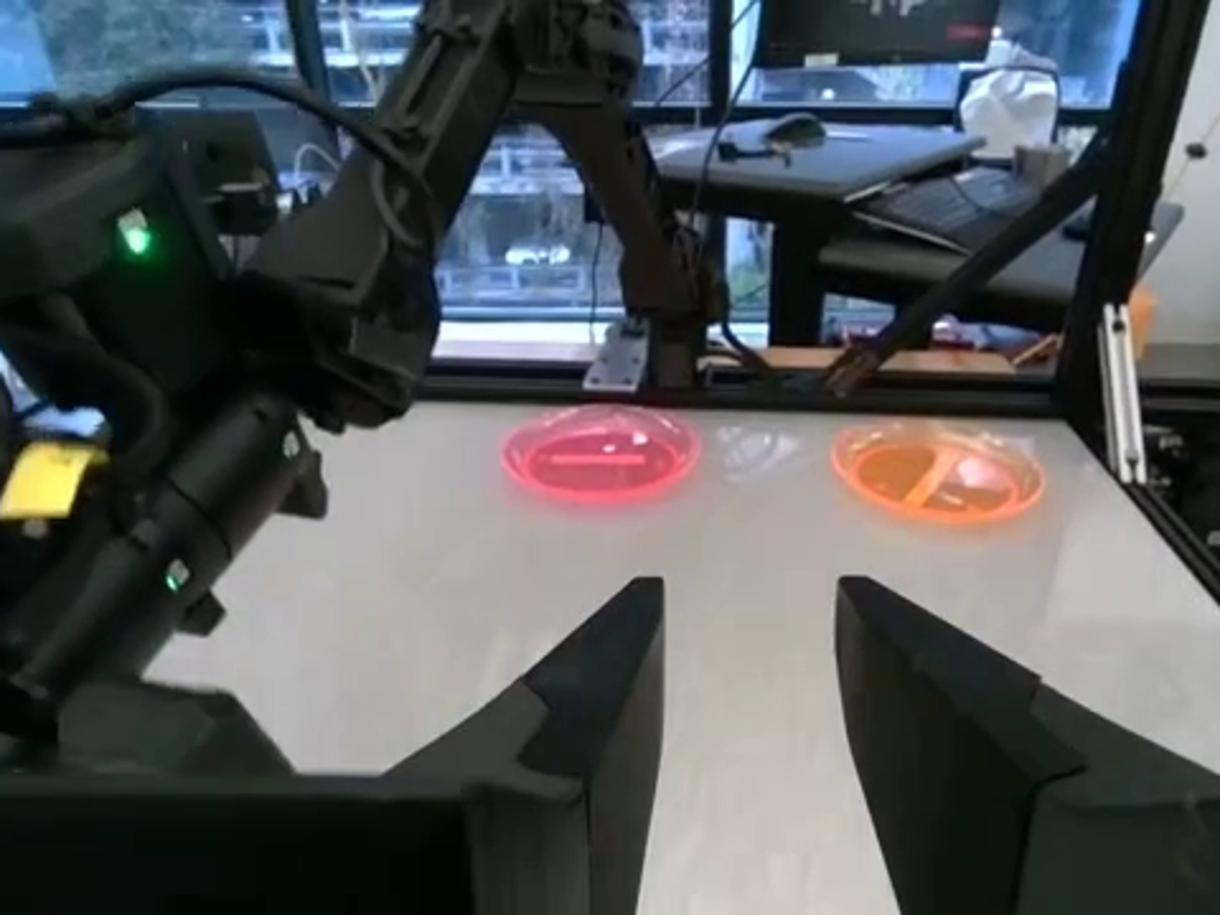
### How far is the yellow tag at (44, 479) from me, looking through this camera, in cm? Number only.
18.5

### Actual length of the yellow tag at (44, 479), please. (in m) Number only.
0.021

